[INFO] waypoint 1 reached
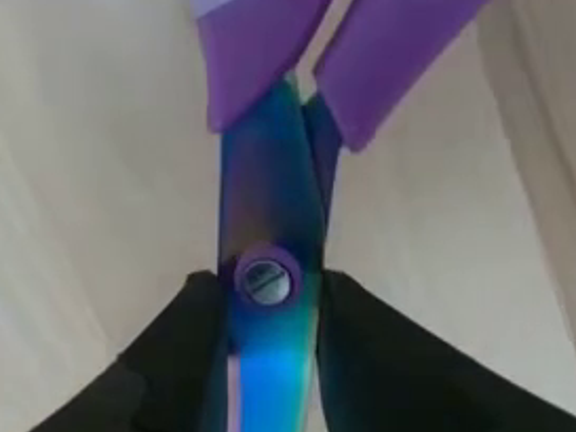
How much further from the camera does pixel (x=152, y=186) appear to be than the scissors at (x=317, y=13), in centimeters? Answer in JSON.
{"estimate_cm": 5.2}
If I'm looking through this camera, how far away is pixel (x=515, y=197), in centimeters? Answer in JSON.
{"estimate_cm": 13.5}
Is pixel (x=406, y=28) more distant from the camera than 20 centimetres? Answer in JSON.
{"estimate": false}
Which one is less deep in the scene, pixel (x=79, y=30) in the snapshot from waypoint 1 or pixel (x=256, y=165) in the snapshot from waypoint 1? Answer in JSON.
{"estimate": "pixel (x=256, y=165) in the snapshot from waypoint 1"}
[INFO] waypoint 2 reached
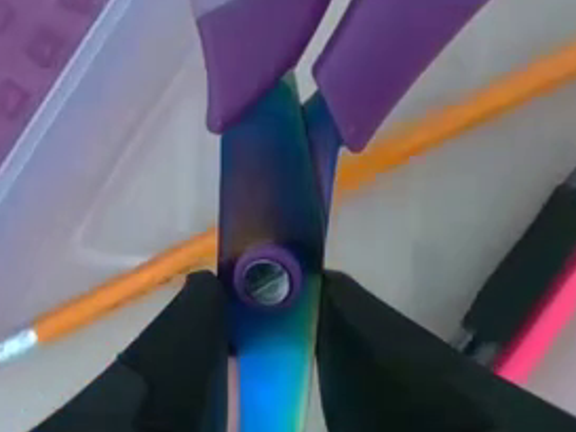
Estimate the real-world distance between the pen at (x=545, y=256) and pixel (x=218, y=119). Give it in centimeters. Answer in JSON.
{"estimate_cm": 9.5}
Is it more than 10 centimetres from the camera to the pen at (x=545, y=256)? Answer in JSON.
{"estimate": true}
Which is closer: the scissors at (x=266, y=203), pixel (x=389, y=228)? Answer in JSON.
{"estimate": "scissors at (x=266, y=203)"}
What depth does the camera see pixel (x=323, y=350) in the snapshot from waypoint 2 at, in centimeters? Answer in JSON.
{"estimate_cm": 9.8}
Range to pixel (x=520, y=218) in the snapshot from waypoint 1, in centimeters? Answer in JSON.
{"estimate_cm": 13.7}
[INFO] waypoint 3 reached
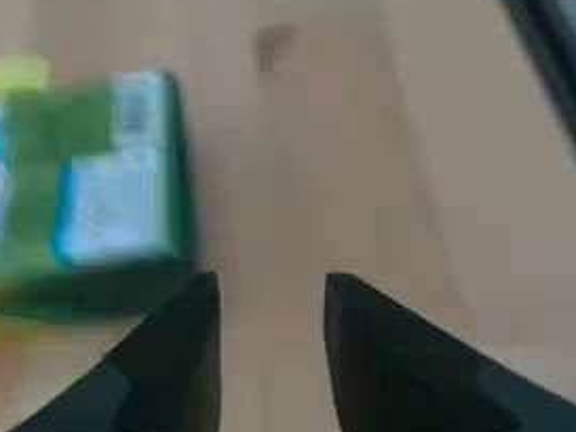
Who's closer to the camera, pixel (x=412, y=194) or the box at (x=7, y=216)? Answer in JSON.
{"estimate": "box at (x=7, y=216)"}
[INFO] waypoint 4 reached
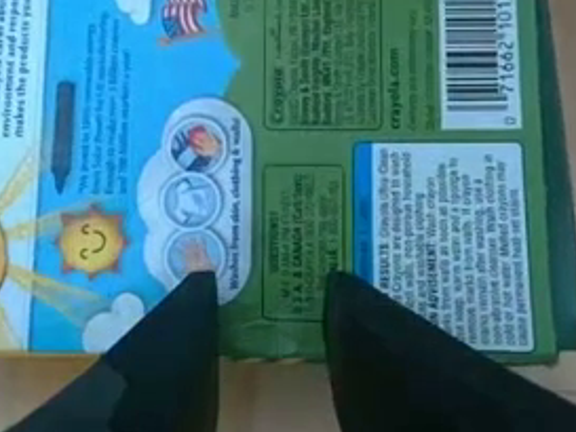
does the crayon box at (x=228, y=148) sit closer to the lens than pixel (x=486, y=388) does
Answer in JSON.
{"estimate": false}
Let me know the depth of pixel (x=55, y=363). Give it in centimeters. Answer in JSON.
{"estimate_cm": 12.8}
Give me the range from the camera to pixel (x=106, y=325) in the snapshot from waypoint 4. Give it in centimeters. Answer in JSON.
{"estimate_cm": 10.8}
